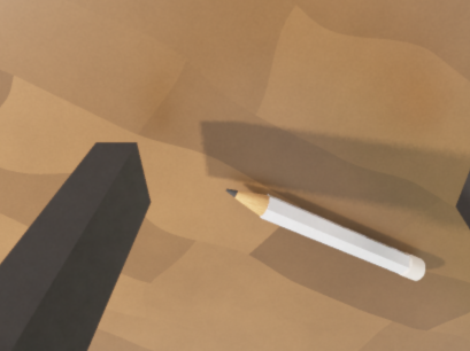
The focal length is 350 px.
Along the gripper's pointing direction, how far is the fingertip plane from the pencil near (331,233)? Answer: 1.4 cm forward.
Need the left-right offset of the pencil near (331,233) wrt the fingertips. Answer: Around 1.5 cm right.
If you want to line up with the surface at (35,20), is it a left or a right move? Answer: The answer is left.
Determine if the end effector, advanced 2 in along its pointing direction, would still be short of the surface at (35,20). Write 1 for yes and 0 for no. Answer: 0
